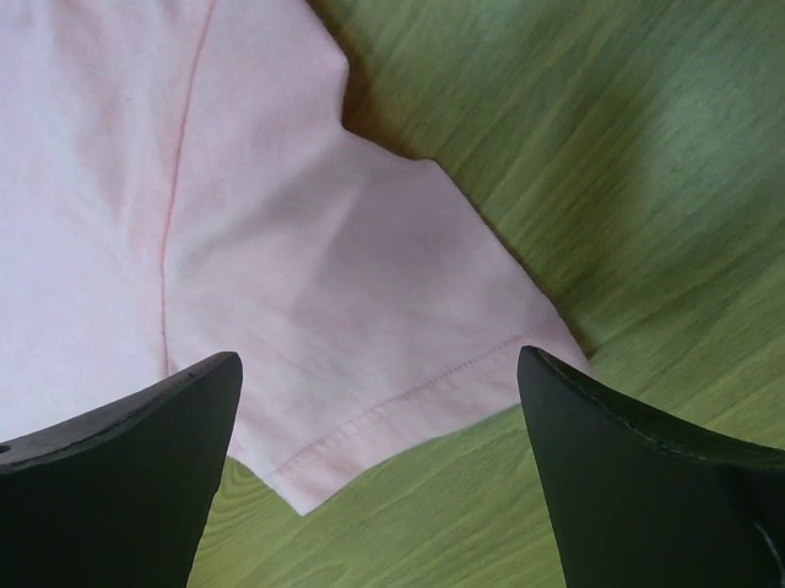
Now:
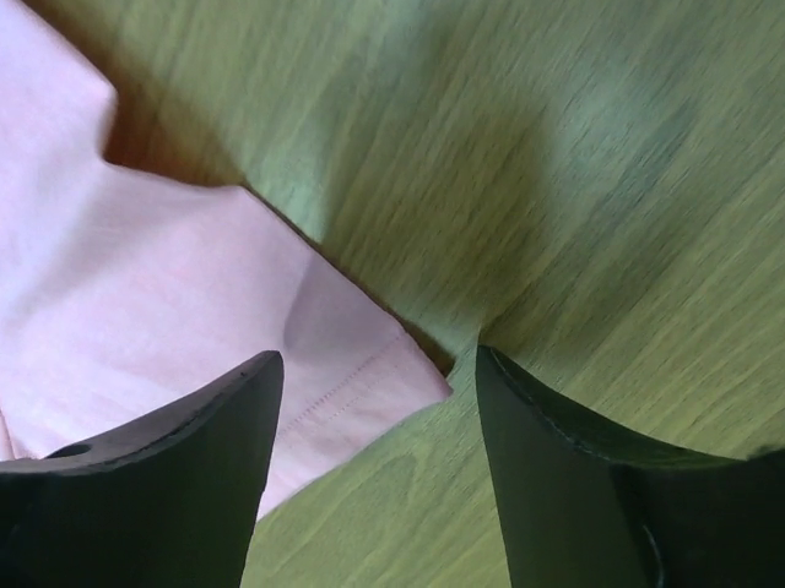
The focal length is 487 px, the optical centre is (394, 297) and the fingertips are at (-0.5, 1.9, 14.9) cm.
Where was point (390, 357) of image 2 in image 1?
[538, 337]
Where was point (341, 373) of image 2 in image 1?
[486, 345]
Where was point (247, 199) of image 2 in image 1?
[437, 174]
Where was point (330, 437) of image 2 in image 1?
[460, 402]
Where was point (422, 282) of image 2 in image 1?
[586, 272]
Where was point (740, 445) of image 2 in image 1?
out of view
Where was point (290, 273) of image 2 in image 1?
[460, 248]
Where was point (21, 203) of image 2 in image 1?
[233, 154]
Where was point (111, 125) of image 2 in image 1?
[341, 94]
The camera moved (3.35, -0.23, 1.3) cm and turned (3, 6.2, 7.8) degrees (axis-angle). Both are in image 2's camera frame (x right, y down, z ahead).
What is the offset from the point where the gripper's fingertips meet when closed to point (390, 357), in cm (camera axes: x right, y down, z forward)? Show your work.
Same point in image 1: (538, 337)
Lens distortion: small
With the camera's turn undone = (538, 337) rotated by (-3, -6.2, -7.8) degrees = (489, 345)
Disparity in x = 489 - 390 = 99 px
Pixels from centre = 489 - 394 = 95 px
Depth = (focal length · move right - pixels from centre · move ahead) / disparity = (487 · 3.35 - 95 · 1.3) / 99 = (1631.45 - 123.5) / 99 = 1507.95 / 99 = 15.2 cm
Right of the camera = (x - centre x) · depth / focal length = (390 - 394) · 15.2 / 487 = -0.1 cm
Down from the camera = (y - centre y) · depth / focal length = (357 - 297) · 15.2 / 487 = 1.9 cm
From the fingertips = (right, down, depth) - fingertips = (-0.1, 1.9, 15.2) - (-0.5, 1.9, 14.9) = (0.4, 0.0, 0.3) cm
Is that point where the fingertips would close? yes
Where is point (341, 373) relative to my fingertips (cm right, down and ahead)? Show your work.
Same point in image 1: (486, 345)
Lens distortion: small
With the camera's turn undone = (486, 345) rotated by (-3, -6.2, -7.8) degrees = (440, 361)
Disparity in x = 440 - 341 = 99 px
Pixels from centre = 440 - 394 = 46 px
Depth = (focal length · move right - pixels from centre · move ahead) / disparity = (487 · 3.35 - 46 · 1.3) / 99 = (1631.45 - 59.8) / 99 = 1571.65 / 99 = 15.9 cm
Right of the camera = (x - centre x) · depth / focal length = (341 - 394) · 15.9 / 487 = -1.7 cm
Down from the camera = (y - centre y) · depth / focal length = (373 - 297) · 15.9 / 487 = 2.5 cm
From the fingertips = (right, down, depth) - fingertips = (-1.7, 2.5, 15.9) - (-0.5, 1.9, 14.9) = (-1.2, 0.6, 1.0) cm
Is that point where the fingertips would close? maybe
